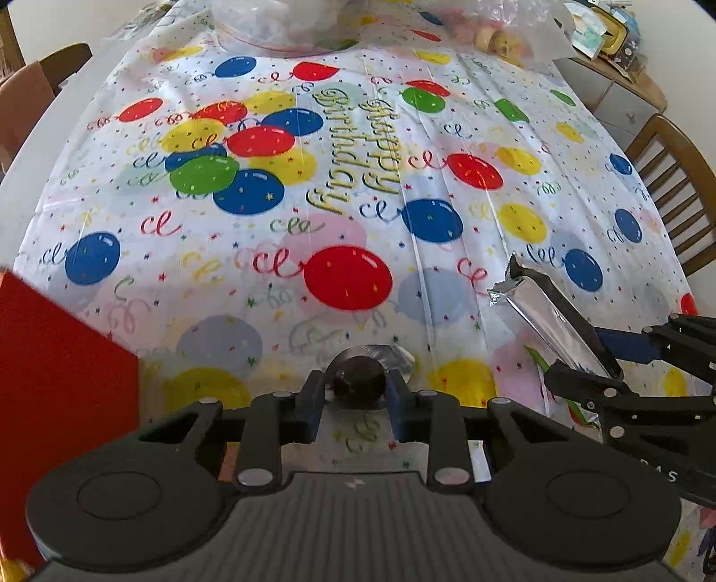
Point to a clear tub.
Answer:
(278, 22)

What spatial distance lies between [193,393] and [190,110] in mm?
248

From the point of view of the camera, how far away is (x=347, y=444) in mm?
159

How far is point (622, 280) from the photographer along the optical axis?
0.23m

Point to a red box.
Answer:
[58, 381]

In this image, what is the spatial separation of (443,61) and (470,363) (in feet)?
1.22

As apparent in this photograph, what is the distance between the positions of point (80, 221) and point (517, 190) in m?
0.35

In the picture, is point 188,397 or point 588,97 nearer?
point 188,397

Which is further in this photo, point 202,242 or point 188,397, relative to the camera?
point 202,242

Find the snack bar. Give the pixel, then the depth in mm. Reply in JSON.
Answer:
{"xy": [543, 313], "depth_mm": 180}

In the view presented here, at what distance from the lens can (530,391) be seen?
18.2cm

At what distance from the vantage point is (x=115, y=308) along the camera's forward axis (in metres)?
0.17

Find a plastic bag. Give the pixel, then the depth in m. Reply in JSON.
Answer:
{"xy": [505, 32], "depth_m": 0.339}

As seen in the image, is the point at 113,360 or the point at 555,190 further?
the point at 555,190

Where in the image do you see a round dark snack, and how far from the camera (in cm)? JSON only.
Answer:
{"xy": [360, 374], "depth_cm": 14.9}

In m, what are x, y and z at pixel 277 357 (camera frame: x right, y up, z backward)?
(-0.041, -0.031, -0.173)

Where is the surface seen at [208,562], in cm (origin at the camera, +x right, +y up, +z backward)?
(-2.3, -4.1, -3.6)

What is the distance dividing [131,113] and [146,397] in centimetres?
27.7

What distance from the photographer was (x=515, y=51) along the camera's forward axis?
36.5 centimetres

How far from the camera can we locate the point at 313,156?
0.23 meters

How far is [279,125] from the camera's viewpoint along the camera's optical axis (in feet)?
0.81

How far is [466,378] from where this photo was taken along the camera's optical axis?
180 mm

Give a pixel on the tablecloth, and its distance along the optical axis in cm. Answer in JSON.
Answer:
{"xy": [313, 223], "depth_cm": 20.9}
